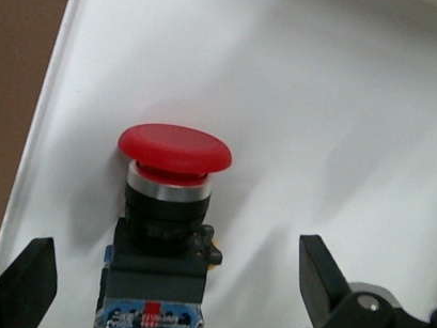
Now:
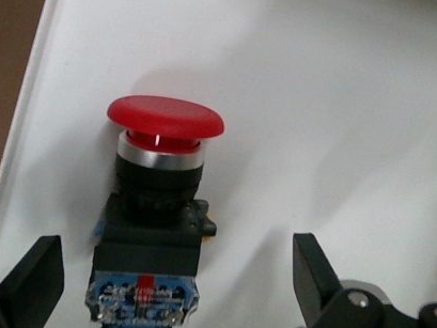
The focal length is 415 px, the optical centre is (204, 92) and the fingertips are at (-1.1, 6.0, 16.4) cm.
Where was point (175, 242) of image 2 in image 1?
[182, 272]
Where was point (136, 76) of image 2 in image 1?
[145, 104]
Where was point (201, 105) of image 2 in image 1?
[209, 134]
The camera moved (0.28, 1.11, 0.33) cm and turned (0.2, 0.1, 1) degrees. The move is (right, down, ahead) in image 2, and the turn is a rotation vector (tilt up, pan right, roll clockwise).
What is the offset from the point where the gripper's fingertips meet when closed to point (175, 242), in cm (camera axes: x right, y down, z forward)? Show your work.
Match in image 1: (182, 272)
Lens distortion: small
Corrected for the turn = (182, 272) rotated by (-0.2, -0.1, -1) degrees = (184, 274)
Shift in y = 274 − 242 = 32 px
Pixels from centre = 274 − 92 = 182 px
Depth = (focal length × move down − pixels from centre × move ahead) ÷ shift = (415 × 1.11 − 182 × 0.33) ÷ 32 = (460.65 − 60.06) ÷ 32 = 400.59 ÷ 32 = 12.5 cm
Right of the camera = (x − centre x) × depth ÷ focal length = (175 − 204) × 12.5 ÷ 415 = -0.9 cm
Down from the camera = (y − centre y) × depth ÷ focal length = (242 − 92) × 12.5 ÷ 415 = 4.5 cm
Offset = (right, down, depth) − fingertips = (-0.9, 4.5, 12.5) − (-1.1, 6.0, 16.4) = (0.2, -1.5, -3.9) cm
Would closing now pinch that exact spot? no
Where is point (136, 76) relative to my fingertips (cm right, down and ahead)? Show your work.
Match in image 1: (145, 104)
Lens distortion: small
Corrected for the turn = (145, 104) rotated by (-0.2, -0.1, -1) degrees = (144, 106)
Shift in y = 106 − 76 = 30 px
Pixels from centre = 106 − 92 = 14 px
Depth = (focal length × move down − pixels from centre × move ahead) ÷ shift = (415 × 1.11 − 14 × 0.33) ÷ 30 = (460.65 − 4.62) ÷ 30 = 456.03 ÷ 30 = 15.2 cm
Right of the camera = (x − centre x) × depth ÷ focal length = (136 − 204) × 15.2 ÷ 415 = -2.5 cm
Down from the camera = (y − centre y) × depth ÷ focal length = (76 − 92) × 15.2 ÷ 415 = -0.6 cm
Offset = (right, down, depth) − fingertips = (-2.5, -0.6, 15.2) − (-1.1, 6.0, 16.4) = (-1.4, -6.6, -1.2) cm
Would closing now pinch that exact spot? no
